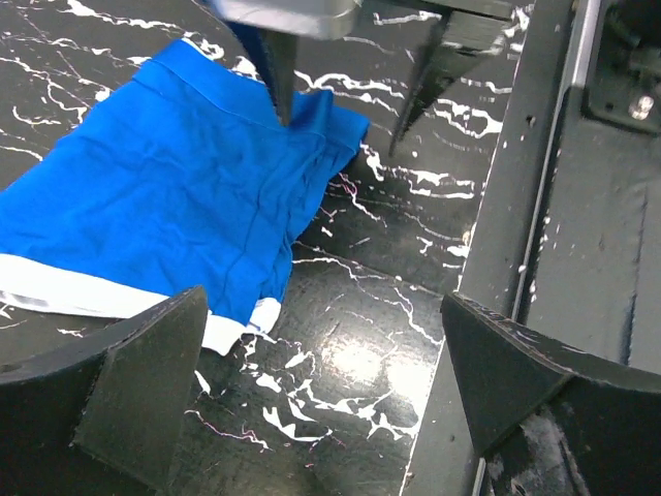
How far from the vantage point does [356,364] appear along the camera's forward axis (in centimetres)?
23.3

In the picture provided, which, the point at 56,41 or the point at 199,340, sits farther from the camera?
the point at 56,41

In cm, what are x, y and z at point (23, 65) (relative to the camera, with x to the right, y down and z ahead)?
(-24.0, -14.5, 31.0)

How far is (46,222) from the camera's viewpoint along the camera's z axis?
0.772ft

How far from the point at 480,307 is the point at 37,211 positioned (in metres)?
0.251

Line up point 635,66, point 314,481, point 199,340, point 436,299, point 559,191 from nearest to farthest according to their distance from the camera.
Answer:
point 199,340 → point 314,481 → point 436,299 → point 559,191 → point 635,66

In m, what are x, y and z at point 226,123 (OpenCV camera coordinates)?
(-0.074, -0.090, 0.282)

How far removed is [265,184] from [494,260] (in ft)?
0.531

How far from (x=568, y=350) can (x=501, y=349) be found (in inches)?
0.58

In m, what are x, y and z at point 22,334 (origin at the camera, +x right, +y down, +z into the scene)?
(-0.184, 0.049, 0.237)

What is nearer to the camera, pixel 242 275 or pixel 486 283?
pixel 242 275

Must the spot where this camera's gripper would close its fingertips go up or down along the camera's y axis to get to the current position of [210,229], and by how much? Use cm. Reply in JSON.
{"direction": "up", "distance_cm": 3.3}

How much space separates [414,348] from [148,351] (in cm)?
16.9

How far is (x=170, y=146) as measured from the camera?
0.876 feet

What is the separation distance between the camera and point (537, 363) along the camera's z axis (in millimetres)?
83

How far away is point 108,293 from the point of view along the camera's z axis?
0.233 meters

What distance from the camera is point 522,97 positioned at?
317mm

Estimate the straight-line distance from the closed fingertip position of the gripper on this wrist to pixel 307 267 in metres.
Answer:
0.106

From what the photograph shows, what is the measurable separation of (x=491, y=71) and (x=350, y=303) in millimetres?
218

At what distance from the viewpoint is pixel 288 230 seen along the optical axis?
9.96 inches

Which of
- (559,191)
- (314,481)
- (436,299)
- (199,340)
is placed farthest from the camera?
(559,191)

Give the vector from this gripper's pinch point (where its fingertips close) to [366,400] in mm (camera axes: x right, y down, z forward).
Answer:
(21, 64, 77)

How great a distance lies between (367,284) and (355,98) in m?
0.145

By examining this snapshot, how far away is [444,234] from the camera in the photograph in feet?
0.865

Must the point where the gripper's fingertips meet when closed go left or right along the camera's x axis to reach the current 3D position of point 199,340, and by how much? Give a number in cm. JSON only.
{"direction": "left", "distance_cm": 4.4}

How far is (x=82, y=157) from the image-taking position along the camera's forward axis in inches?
10.01
